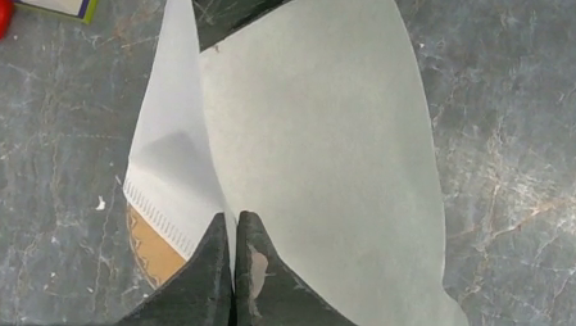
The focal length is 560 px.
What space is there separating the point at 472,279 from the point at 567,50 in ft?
0.546

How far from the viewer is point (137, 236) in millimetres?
306

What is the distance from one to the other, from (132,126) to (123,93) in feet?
0.090

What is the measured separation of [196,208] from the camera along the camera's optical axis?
154mm

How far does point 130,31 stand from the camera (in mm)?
419

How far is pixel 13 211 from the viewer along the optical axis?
415 mm

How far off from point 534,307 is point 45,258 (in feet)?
1.136

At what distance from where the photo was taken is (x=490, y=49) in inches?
15.43

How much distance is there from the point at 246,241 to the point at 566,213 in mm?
322

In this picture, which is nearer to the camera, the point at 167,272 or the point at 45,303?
the point at 167,272

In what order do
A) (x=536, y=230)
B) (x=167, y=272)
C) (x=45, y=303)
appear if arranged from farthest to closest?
(x=45, y=303), (x=536, y=230), (x=167, y=272)

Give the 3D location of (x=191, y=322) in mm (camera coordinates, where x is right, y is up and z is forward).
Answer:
(-14, -23, 79)

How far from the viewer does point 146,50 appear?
1.366 ft

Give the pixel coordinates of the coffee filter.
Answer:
[320,128]

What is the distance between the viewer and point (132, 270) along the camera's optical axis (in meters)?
0.402

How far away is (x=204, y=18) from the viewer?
121 mm

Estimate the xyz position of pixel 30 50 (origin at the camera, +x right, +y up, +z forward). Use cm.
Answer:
(-20.6, 9.0, 42.6)

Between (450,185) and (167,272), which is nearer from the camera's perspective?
(167,272)
